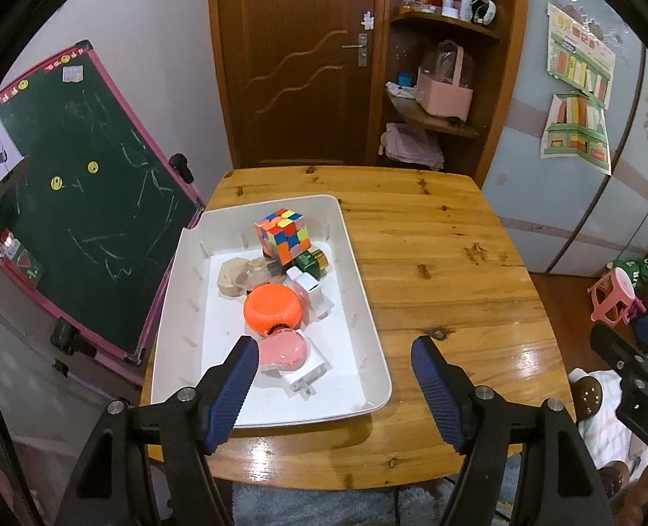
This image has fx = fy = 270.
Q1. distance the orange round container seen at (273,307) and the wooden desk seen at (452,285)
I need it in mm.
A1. That's roughly 285 mm.

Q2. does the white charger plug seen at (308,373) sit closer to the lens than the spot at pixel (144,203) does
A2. yep

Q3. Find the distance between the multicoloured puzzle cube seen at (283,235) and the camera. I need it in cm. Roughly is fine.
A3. Maybe 36 cm.

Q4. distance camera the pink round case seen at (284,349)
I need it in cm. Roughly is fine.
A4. Roughly 29 cm.

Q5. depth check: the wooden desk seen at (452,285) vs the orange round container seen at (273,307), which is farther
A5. The wooden desk is more distant.

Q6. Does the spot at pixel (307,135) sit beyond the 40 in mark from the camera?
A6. yep

